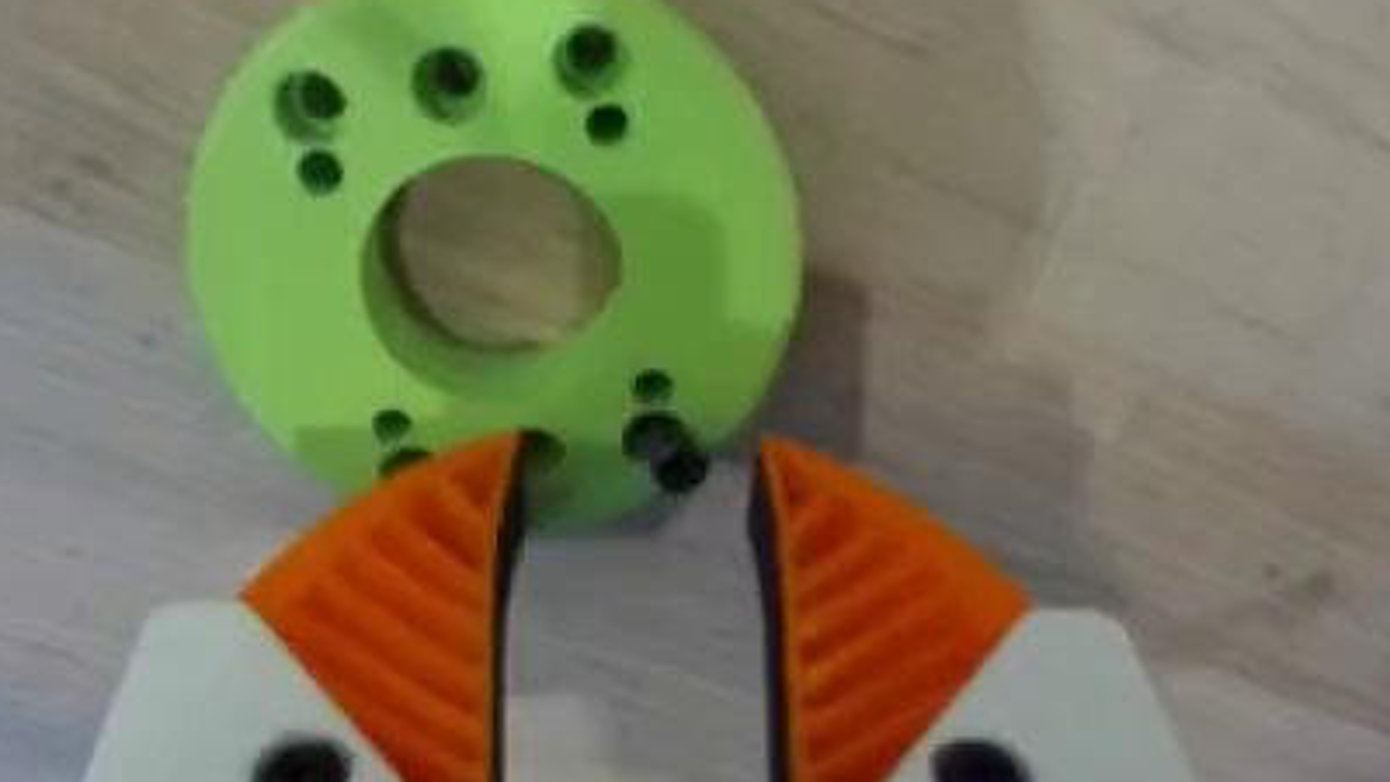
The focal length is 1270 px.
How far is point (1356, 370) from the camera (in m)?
0.21
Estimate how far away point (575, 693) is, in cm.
24.3
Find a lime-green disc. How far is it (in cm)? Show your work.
Pixel: (512, 50)
Edge pixels: (196, 170), (797, 284)
Size in pixels = √((797 − 196)² + (284 − 170)²) = 612 px
Physical size ≈ 8.7 cm
Depth = focal length × physical size ÷ size in pixels = 1270 × 8.7 ÷ 612 = 18.1 cm
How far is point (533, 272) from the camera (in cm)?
20.4
